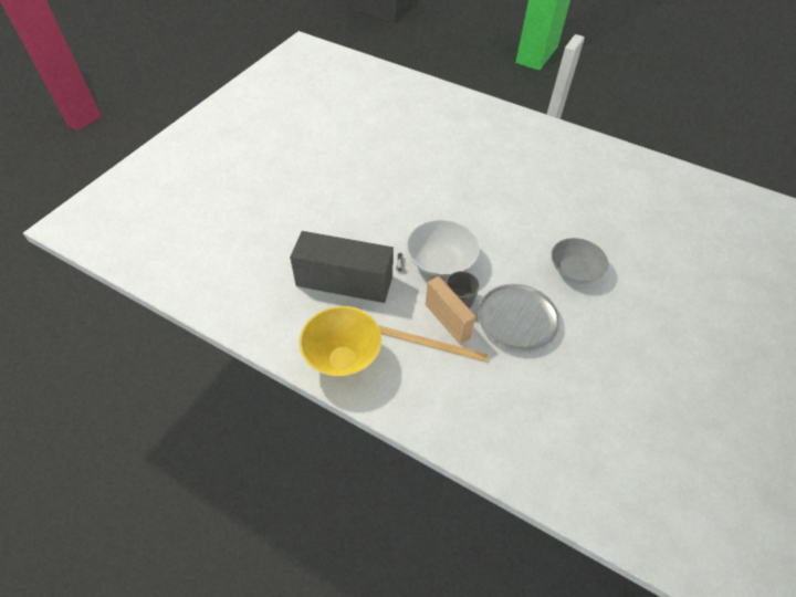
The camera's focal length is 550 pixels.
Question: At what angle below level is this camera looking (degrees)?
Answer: 53 deg

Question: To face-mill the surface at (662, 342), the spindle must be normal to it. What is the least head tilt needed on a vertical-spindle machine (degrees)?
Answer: 0 deg

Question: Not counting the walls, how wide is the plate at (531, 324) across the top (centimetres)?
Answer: 16.6 centimetres

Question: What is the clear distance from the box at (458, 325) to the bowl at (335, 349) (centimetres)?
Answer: 13.6 centimetres

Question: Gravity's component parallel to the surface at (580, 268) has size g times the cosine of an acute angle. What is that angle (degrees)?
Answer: 90 deg

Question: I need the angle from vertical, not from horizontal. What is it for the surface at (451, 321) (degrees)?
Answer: 0 deg

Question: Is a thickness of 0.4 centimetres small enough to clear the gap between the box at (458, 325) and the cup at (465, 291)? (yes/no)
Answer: yes

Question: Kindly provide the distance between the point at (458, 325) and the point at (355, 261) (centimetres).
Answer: 24.3 centimetres

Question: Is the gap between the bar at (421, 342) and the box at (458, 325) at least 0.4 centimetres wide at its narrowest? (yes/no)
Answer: yes

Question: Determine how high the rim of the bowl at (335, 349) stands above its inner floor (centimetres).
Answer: 6.9 centimetres

